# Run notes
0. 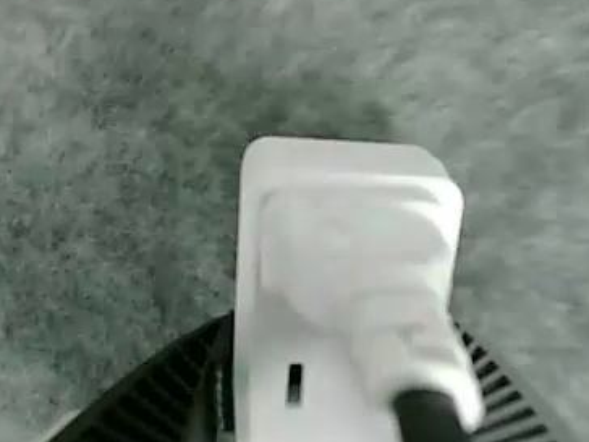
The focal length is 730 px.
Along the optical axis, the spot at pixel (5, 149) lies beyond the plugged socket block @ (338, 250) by 0.05 metres.
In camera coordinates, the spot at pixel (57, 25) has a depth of 0.15 metres.
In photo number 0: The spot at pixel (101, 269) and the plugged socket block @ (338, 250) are 0.06 metres apart.
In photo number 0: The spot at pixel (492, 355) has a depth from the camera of 0.11 metres.
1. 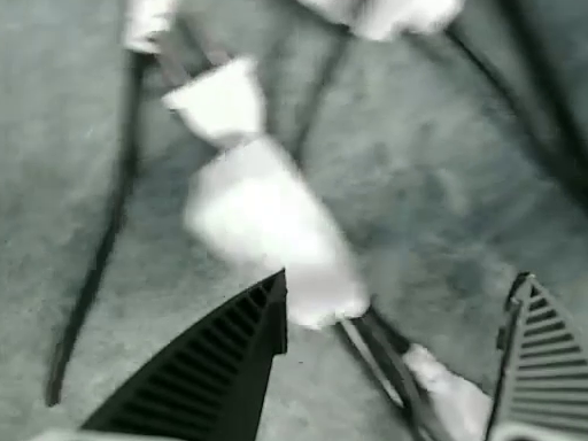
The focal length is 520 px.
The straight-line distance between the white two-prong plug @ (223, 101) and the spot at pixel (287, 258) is 0.05 metres.
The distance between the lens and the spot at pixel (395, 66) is 0.14 metres.
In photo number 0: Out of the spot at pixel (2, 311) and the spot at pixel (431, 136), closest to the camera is the spot at pixel (431, 136).
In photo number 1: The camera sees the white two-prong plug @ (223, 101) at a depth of 0.14 metres.
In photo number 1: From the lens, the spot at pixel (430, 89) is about 0.14 metres away.
